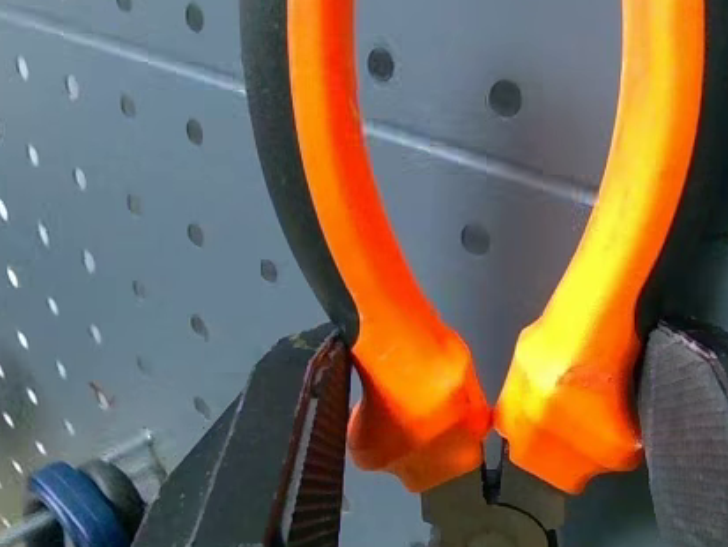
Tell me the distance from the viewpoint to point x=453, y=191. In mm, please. Around 128 millimetres
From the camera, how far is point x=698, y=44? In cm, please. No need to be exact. Around 7 centimetres
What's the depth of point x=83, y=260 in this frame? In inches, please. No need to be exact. Around 8 inches
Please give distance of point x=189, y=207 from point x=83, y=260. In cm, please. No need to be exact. Around 6 centimetres
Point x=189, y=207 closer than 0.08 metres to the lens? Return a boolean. False
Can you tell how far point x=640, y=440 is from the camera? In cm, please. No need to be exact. Around 9 centimetres
